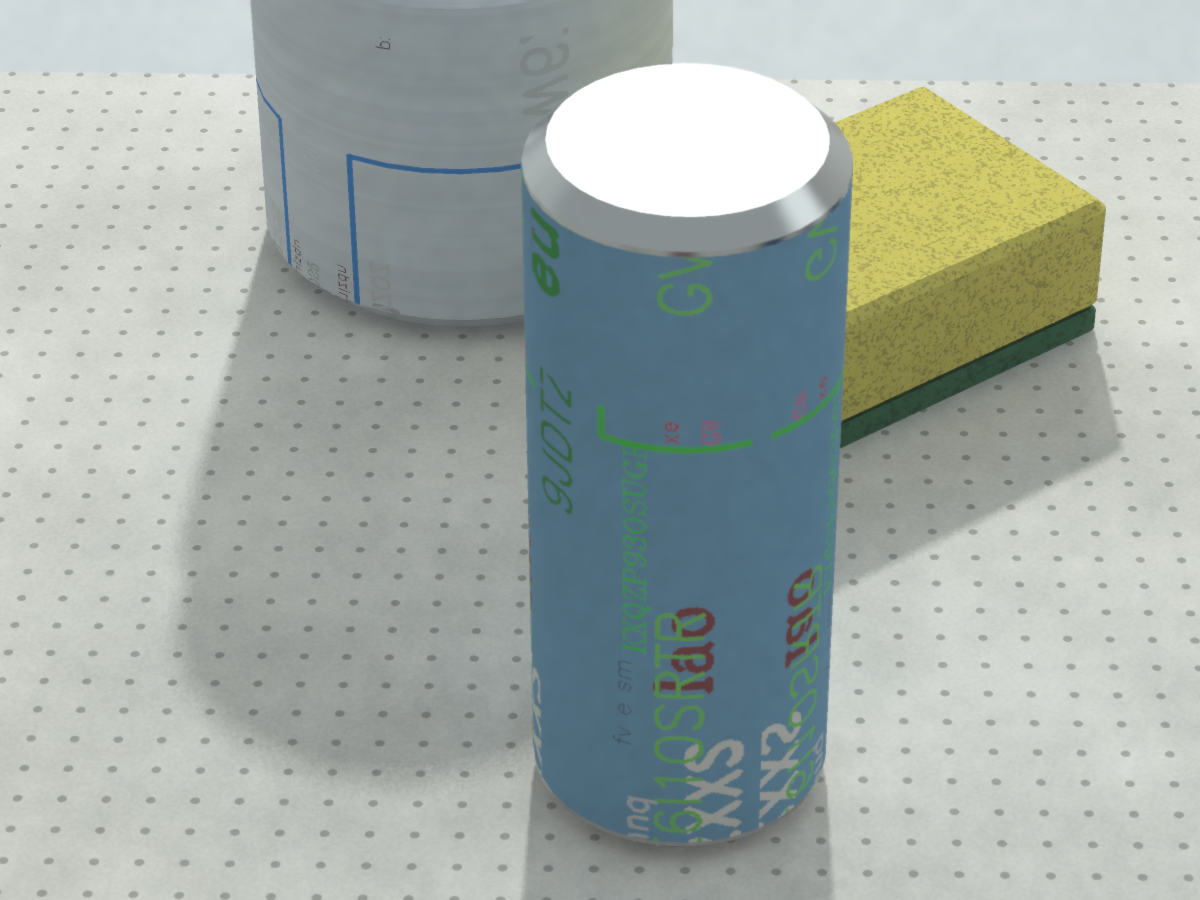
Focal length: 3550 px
Looking at this photo, what's the depth of the can at (683, 446) (cm)? -> 56.9 cm
Between point (521, 330) and point (535, 814), which is nearer the lens? -> point (535, 814)
Which is the closer of the two, point (1021, 293) or point (1178, 65)? -> point (1021, 293)
What's the range from the camera to point (523, 571) (cm)? -> 69.0 cm
Please report the distance between the lens and point (555, 789). In cm, please. -> 63.1 cm
Quick check: how far is the can at (683, 446) from point (521, 330) (cm)? -> 18.9 cm
How far is point (697, 403) from where the picture was taken (cm)? -> 56.4 cm
Kindly provide the distance between point (697, 403) and point (555, 789). In cm, please. -> 9.8 cm
